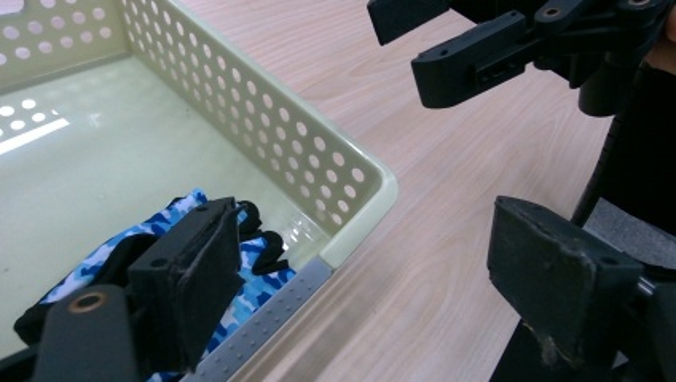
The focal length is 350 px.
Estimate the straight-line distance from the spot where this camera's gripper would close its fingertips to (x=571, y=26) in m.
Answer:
0.096

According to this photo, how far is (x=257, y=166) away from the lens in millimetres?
265

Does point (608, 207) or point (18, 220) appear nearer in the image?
point (18, 220)

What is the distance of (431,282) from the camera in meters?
0.247

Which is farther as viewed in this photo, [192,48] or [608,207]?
[608,207]

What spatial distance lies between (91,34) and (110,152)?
0.371 feet

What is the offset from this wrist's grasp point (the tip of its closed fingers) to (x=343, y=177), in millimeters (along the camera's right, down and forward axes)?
(-6, -16, 92)

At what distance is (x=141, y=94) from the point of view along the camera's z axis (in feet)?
0.934

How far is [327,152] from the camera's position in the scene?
0.668ft

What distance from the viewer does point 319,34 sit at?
406mm

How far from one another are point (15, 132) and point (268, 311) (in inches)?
9.50

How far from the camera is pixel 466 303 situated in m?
0.244

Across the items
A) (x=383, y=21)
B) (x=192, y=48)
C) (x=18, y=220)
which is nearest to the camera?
(x=383, y=21)

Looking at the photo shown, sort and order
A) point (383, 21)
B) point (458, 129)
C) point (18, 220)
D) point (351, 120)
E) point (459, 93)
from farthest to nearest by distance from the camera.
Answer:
1. point (458, 129)
2. point (351, 120)
3. point (18, 220)
4. point (383, 21)
5. point (459, 93)

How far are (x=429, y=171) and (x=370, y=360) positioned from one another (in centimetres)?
17.2

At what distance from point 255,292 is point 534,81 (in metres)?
0.445

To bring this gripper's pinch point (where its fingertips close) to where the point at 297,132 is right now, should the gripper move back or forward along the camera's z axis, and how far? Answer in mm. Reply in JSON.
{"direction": "forward", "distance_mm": 99}

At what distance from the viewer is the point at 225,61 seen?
224 mm

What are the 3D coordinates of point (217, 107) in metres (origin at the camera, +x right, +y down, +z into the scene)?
(-0.090, -0.063, 0.259)

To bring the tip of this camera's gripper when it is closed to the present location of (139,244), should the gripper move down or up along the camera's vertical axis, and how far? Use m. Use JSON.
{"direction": "down", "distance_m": 0.019}

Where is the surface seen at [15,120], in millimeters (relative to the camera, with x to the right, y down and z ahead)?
(-229, -51, 244)

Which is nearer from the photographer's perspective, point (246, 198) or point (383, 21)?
point (383, 21)

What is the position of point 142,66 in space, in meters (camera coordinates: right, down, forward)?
(-0.172, -0.111, 0.303)

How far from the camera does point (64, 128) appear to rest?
249 mm

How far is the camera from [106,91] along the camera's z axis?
10.96 inches

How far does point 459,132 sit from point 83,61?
349mm

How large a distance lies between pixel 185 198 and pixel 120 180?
59 mm
